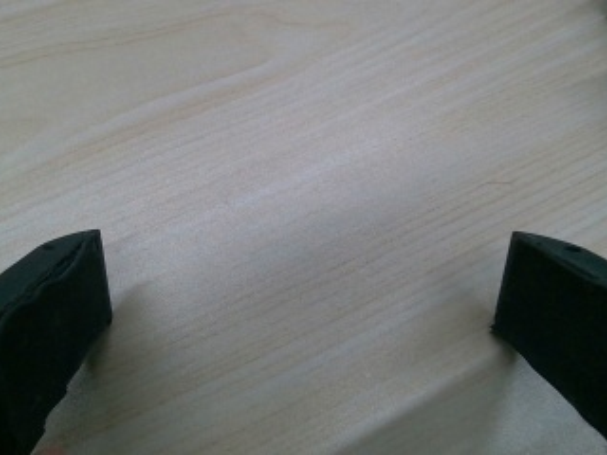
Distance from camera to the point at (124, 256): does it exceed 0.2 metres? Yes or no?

No

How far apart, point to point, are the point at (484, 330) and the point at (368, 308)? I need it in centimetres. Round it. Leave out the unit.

3

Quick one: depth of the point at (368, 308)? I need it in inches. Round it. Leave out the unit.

4

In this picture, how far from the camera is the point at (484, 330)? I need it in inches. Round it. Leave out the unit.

4

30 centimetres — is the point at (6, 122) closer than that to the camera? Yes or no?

Yes

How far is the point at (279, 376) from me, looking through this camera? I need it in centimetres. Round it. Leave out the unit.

9

